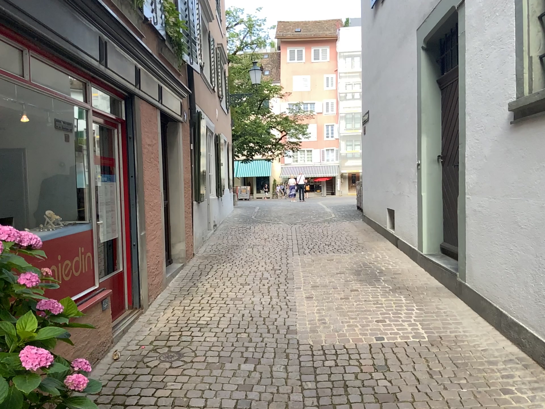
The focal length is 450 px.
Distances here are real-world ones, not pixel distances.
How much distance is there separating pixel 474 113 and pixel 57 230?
3714 mm

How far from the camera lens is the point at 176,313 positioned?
4.43m

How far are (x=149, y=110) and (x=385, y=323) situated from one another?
3232 millimetres

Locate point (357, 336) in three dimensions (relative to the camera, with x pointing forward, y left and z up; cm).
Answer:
(377, -75, -110)

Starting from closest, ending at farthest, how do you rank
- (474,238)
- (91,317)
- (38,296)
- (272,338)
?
(38,296) → (91,317) → (272,338) → (474,238)

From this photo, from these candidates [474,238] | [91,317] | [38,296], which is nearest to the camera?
[38,296]

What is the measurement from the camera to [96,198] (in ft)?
12.0

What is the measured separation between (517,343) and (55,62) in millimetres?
3855

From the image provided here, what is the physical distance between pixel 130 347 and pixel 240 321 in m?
1.04

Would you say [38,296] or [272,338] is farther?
[272,338]

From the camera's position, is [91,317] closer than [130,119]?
Yes

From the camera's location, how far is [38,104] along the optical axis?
14.3ft

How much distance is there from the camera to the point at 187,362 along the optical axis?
3.33m

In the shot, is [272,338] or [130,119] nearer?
[272,338]

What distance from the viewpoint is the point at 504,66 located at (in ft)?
11.9

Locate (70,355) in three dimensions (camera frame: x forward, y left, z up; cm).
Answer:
(249, 109, -83)

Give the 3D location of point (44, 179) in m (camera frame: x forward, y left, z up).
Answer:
(4.50, 2.22, 0.26)

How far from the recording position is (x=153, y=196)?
4895 mm

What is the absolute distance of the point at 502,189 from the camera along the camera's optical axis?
3.64 m

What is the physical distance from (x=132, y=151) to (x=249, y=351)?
7.32ft

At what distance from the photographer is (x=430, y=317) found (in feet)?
13.5

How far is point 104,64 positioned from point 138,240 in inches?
68.3

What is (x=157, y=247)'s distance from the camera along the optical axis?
499 cm
